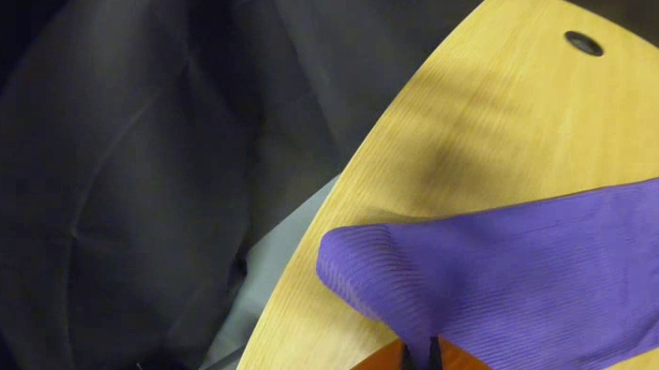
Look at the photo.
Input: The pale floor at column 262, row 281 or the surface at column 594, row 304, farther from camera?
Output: The pale floor at column 262, row 281 lies farther out.
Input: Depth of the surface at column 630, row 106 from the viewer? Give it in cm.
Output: About 20.0 cm.
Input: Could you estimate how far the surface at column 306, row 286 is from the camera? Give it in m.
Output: It's roughly 0.208 m from the lens.
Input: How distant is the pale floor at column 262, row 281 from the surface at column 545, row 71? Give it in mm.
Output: My estimate is 1022 mm.
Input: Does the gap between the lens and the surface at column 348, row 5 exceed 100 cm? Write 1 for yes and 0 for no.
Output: 0
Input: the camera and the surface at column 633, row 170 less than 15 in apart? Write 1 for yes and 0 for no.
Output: 1
